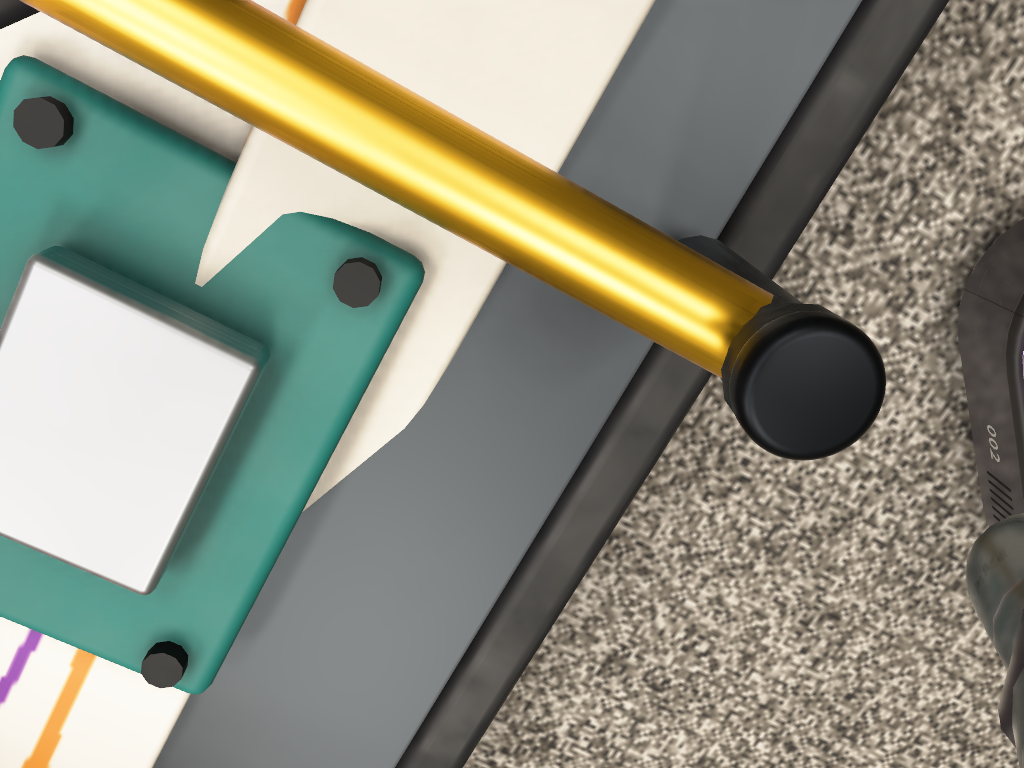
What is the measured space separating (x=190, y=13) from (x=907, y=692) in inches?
53.92

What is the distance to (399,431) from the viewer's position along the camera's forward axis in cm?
37.9

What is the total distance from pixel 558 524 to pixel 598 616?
36.37 inches

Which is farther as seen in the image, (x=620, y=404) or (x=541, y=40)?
(x=620, y=404)

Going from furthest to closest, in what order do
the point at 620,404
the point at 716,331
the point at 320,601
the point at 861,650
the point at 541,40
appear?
the point at 861,650
the point at 320,601
the point at 620,404
the point at 541,40
the point at 716,331

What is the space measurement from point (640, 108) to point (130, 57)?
179 millimetres

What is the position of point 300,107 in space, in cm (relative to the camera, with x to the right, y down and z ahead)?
(-4.9, -6.4, 22.5)

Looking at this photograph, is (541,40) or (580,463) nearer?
(541,40)

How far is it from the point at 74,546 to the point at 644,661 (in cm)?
106.5

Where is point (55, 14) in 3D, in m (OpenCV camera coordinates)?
(-0.104, -0.084, 0.222)

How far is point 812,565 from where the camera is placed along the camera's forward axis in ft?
4.144

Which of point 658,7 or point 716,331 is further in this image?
point 658,7

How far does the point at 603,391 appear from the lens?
1.238ft

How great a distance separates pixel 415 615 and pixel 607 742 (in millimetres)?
1029

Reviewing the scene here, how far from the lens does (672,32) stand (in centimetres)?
33.6

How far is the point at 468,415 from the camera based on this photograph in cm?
37.8

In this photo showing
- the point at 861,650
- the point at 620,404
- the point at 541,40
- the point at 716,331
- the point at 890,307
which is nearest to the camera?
the point at 716,331

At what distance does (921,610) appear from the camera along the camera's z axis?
1292 mm

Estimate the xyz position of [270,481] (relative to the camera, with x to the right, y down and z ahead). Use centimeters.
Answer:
(-8.8, 3.6, 35.6)

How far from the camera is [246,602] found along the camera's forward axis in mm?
373

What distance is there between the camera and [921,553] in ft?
4.146

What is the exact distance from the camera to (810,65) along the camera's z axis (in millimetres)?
341

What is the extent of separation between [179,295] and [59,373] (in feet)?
0.151
